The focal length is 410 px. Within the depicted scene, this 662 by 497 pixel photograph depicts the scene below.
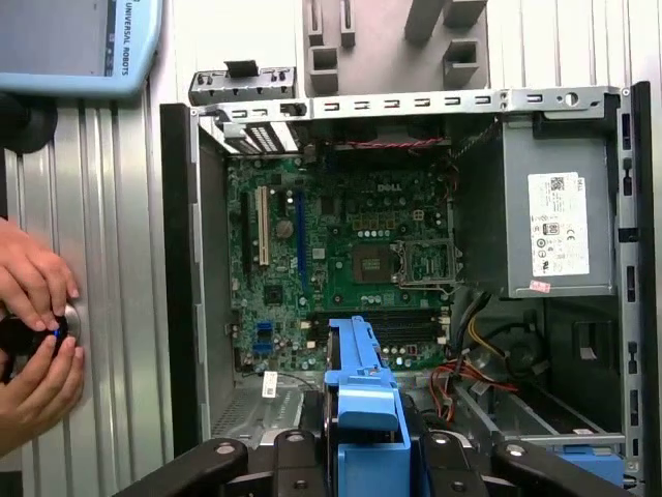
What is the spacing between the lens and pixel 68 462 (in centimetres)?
48.6

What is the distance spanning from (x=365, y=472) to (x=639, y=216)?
0.30 metres

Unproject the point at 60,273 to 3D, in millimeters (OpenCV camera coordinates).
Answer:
(-304, 22, 455)

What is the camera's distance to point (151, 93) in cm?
47.5

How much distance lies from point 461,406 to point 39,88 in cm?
57.0

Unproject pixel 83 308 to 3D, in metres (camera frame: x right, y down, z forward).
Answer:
(-0.295, 0.064, 0.483)

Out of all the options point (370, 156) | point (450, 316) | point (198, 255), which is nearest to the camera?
point (198, 255)

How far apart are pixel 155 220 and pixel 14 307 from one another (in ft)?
0.54

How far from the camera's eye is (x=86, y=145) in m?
0.48

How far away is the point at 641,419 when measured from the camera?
29.8cm

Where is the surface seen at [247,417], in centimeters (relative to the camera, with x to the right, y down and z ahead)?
(-7.7, 15.0, 37.4)

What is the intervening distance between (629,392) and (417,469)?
27.6cm

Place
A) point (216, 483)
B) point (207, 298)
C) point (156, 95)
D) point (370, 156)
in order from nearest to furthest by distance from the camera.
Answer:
point (216, 483) → point (370, 156) → point (207, 298) → point (156, 95)

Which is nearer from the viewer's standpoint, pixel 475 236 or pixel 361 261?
pixel 475 236

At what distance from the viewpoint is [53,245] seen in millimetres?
482

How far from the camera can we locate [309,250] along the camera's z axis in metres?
0.46

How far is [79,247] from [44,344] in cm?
11.3

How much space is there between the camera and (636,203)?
0.969 ft

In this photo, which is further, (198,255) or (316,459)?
(198,255)

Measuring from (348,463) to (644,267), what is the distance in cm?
29.4

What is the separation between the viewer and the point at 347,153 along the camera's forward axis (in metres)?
0.34

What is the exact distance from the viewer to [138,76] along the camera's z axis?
443 mm

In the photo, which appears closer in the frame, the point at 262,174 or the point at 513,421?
the point at 513,421
